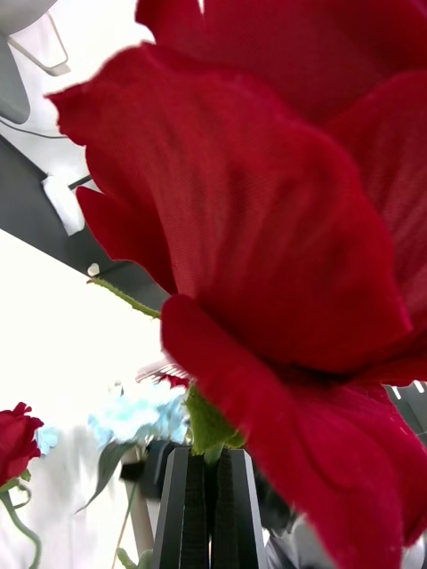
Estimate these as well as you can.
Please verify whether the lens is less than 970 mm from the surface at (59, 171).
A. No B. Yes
A.
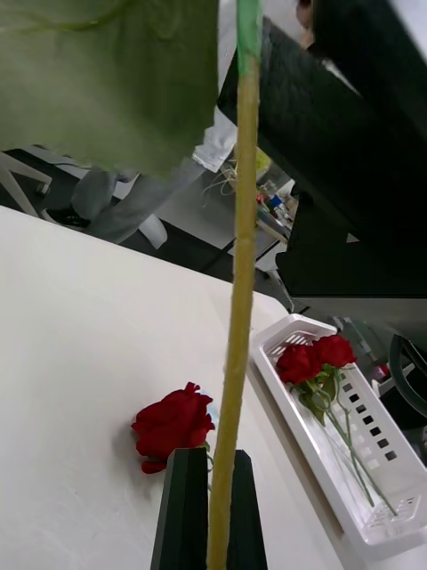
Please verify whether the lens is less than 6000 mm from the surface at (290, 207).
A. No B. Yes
B.
